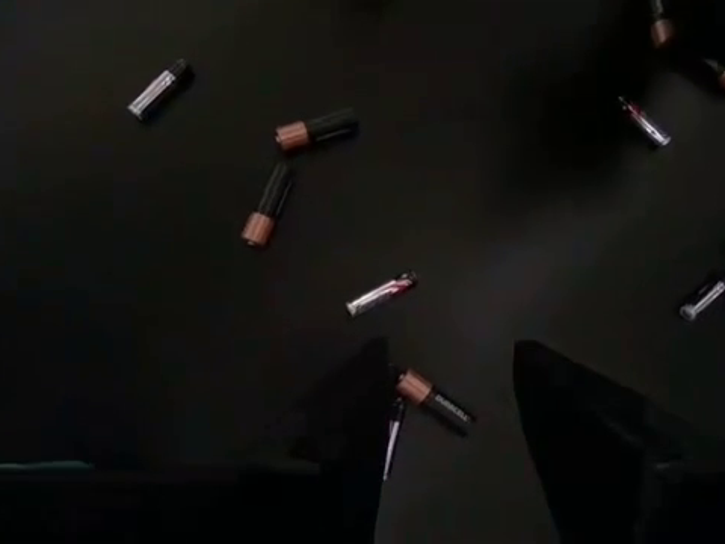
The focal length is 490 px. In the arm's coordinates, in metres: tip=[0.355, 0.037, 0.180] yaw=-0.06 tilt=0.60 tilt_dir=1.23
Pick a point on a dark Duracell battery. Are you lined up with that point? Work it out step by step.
Dark Duracell battery: at (414, 387)
Where the gripper would land if lowered vertically: (367, 376)
Gap right in the picture ≈ 0.025 m
Gap up in the picture ≈ -0.005 m
Picture right, in the arm's axes = (cos(yaw), sin(yaw)) = (cos(-0.06), sin(-0.06)) = (0.998, -0.060)
Picture up, in the arm's axes = (-sin(yaw), cos(yaw)) = (0.060, 0.998)
Move = gap right × picture right + gap up × picture up = 0.025 × (0.998, -0.060) + (-0.005) × (0.060, 0.998) = (0.025, -0.006) m
Goal = tip + move = (0.355, 0.037) + (0.025, -0.006) = (0.380, 0.031) m
Distance to move = √(0.025² + (-0.006)²) = 0.026 m
Lined up (within 0.02 m)? 0.026 ≥ 0.02, so no
